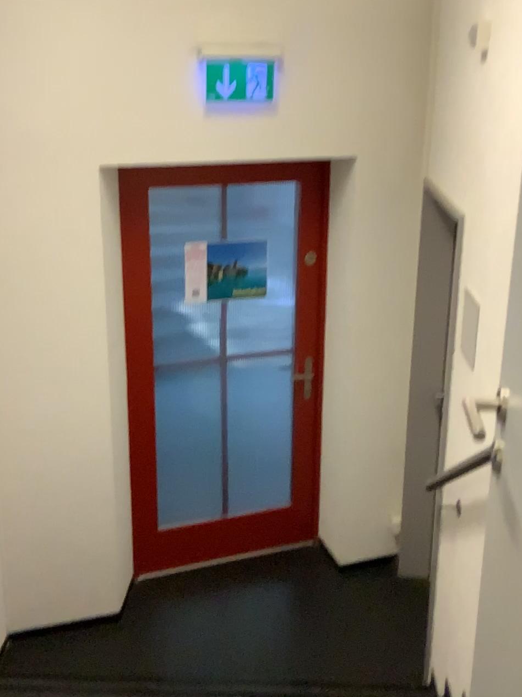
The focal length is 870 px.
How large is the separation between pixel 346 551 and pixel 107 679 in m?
1.47

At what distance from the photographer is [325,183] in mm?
4135

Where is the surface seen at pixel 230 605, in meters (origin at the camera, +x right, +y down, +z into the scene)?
(-0.15, 1.24, 4.24)

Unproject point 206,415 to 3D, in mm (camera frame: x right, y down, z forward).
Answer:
(-278, 338, 4415)

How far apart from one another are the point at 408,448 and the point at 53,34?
249cm

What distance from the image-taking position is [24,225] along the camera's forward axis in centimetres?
343

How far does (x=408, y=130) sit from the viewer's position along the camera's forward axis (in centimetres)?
388

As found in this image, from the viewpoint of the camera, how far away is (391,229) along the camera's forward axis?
405 cm

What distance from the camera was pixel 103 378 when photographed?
3.75 m

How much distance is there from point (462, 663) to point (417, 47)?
2509 mm

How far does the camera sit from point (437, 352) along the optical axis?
128 inches

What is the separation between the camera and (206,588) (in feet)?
14.3

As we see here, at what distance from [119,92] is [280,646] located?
249 cm

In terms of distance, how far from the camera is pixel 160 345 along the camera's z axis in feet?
13.8

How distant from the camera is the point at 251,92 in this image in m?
3.58

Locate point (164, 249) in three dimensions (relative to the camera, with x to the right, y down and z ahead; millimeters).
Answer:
(-452, -464, 4077)

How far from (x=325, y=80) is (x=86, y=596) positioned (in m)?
2.57

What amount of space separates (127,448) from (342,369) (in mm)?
1122
